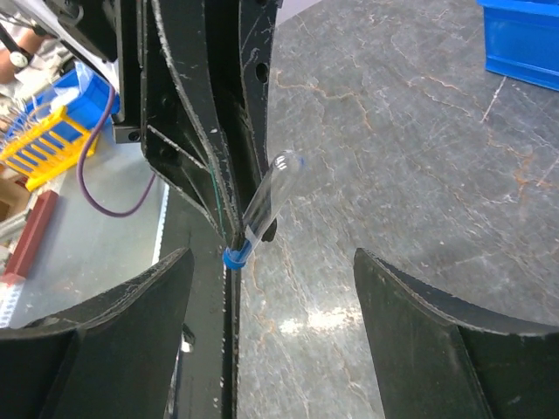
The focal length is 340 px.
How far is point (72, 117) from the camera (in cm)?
76.7
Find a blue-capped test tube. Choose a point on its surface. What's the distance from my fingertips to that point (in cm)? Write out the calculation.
Where the fingertips would meet: pixel (273, 258), depth ≈ 14.9 cm
Blue-capped test tube: pixel (282, 176), depth ≈ 12.7 cm
Ahead = object depth − fingertip depth = 12.7 − 14.9 = -2.2 cm
Right of the fingertips ≈ 0.4 cm
Down from the fingertips ≈ -3.3 cm
Distance = √(ahead² + right² + down²) = √((-2.2)² + 0.4² + (-3.3)²) = 4.0 cm
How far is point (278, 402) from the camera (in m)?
0.310
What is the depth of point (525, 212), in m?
0.287
